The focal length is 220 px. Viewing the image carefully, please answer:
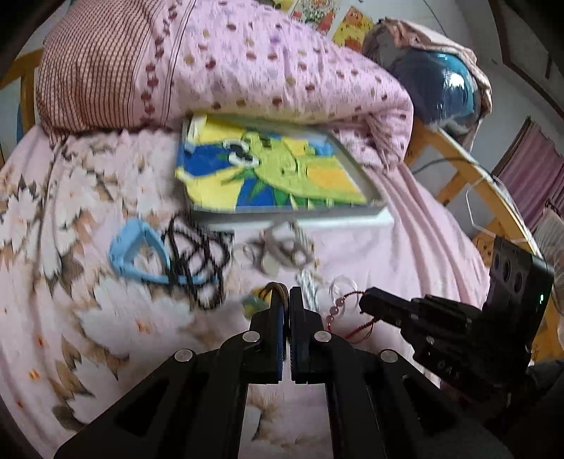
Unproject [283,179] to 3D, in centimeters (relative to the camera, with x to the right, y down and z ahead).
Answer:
(0.0, -9.7, 35.4)

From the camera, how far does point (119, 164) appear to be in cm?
24.0

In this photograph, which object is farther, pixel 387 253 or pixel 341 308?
pixel 387 253

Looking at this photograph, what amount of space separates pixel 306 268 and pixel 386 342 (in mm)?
143

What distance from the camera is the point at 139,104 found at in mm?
237

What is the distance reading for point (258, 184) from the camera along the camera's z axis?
32.3cm

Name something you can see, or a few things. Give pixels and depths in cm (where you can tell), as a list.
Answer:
- pink floral sheet (71, 275)
- blue strap (134, 254): 17.7 cm
- black beaded string (197, 257)

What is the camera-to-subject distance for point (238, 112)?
34.3cm

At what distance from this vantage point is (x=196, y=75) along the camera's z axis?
0.784 ft

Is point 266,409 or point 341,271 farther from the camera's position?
point 341,271

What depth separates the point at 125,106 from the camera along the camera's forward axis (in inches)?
8.98

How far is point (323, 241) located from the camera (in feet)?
0.997

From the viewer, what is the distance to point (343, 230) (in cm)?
33.7

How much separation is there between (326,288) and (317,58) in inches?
17.01

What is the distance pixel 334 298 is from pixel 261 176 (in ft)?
0.710

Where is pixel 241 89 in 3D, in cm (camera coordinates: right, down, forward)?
(-6.7, -23.9, 28.6)

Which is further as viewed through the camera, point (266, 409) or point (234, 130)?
point (234, 130)

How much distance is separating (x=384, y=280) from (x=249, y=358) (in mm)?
287
